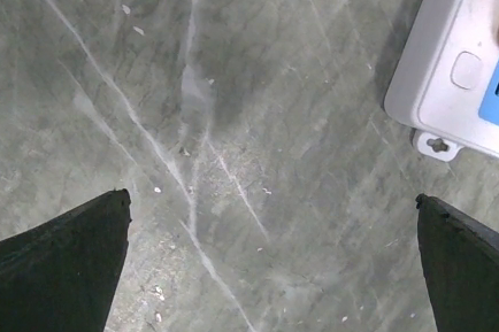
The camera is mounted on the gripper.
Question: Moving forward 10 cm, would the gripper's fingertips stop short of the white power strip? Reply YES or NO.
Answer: NO

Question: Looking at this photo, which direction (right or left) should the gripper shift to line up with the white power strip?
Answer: right

